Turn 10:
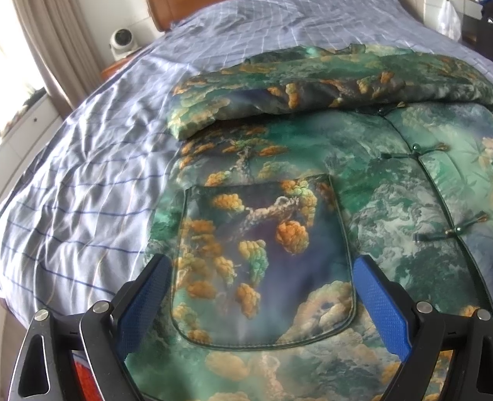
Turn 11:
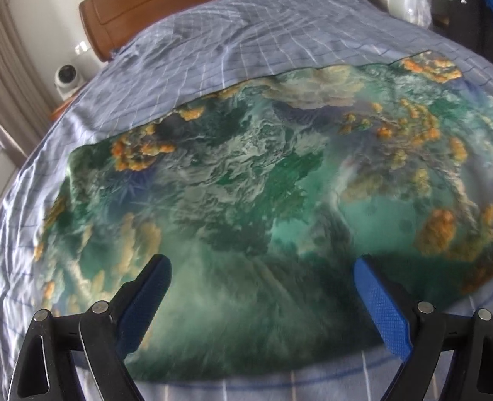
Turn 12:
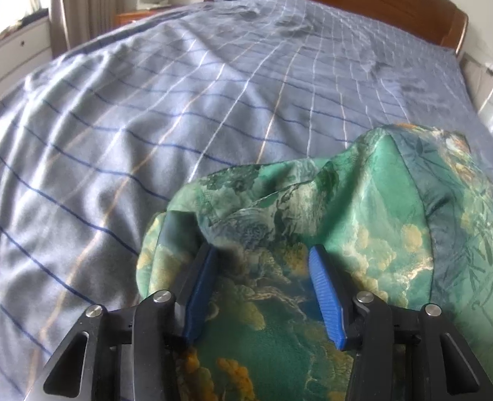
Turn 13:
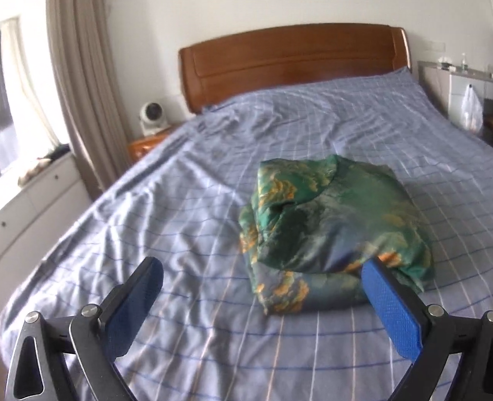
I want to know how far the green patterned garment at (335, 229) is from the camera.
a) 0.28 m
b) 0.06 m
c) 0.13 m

a

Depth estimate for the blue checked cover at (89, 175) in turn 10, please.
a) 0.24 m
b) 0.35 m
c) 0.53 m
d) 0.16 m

b

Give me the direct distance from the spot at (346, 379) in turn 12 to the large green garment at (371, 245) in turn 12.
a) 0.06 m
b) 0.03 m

a

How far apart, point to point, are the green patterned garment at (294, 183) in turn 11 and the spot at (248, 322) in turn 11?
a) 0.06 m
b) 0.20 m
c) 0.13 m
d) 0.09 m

d

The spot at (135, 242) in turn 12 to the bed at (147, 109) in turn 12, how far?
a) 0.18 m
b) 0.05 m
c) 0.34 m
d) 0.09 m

a

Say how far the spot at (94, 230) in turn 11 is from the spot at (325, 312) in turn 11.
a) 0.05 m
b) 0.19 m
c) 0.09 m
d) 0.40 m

b

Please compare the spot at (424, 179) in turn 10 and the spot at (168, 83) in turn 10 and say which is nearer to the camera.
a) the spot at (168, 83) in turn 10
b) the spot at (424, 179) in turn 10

b

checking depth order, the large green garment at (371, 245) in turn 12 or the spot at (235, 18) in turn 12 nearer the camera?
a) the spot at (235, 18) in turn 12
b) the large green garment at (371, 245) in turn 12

b

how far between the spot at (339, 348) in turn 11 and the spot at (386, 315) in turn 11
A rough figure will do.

0.04 m

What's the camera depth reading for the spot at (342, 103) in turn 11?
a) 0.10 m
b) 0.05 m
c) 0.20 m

c

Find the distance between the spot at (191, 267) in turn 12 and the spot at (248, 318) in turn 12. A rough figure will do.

0.03 m

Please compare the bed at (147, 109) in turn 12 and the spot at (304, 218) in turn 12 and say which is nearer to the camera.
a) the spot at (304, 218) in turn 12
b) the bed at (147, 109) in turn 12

a

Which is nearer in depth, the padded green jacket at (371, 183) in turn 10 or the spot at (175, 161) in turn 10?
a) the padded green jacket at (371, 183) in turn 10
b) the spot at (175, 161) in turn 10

a

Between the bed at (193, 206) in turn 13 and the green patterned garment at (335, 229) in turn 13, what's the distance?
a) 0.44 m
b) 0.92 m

a

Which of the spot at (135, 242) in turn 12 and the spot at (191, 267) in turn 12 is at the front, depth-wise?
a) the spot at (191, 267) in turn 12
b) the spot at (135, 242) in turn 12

a

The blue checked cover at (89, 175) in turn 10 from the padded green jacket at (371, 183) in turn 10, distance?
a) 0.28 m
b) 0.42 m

b

